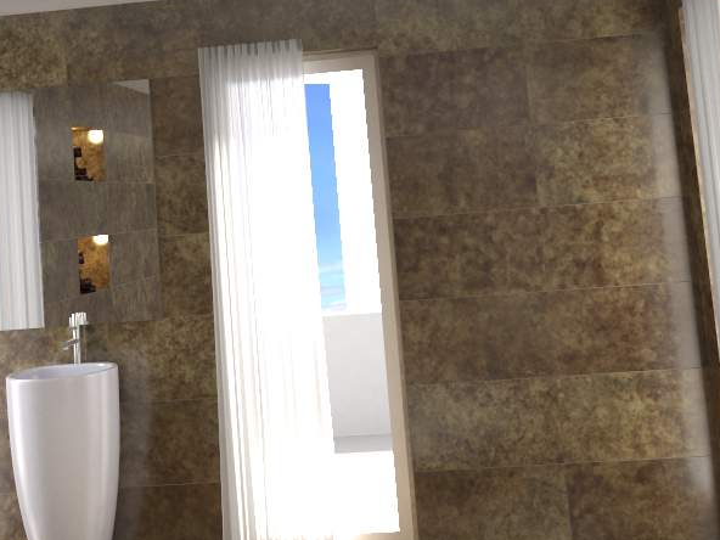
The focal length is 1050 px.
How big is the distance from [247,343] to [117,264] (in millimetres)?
687

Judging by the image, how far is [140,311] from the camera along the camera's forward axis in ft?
15.6

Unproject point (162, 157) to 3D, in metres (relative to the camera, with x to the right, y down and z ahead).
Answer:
(-0.89, -0.50, 4.71)

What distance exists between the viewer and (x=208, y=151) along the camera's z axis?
15.3ft

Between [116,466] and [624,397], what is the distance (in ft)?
7.05

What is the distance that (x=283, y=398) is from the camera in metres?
4.69

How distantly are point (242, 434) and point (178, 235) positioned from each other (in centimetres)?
90

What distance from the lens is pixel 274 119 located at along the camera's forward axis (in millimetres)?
4617

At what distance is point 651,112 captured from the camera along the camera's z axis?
14.8ft

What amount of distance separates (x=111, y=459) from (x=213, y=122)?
1.48m

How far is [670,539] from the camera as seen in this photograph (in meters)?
4.63

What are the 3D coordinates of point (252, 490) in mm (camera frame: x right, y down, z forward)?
(-461, 920, 4717)

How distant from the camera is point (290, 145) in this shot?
4617 millimetres

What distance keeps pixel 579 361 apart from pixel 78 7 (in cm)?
273

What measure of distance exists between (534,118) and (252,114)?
1247 mm

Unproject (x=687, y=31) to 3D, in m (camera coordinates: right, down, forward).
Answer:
(1.27, -0.92, 3.98)

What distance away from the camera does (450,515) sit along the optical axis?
185 inches

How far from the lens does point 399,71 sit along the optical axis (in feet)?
15.0
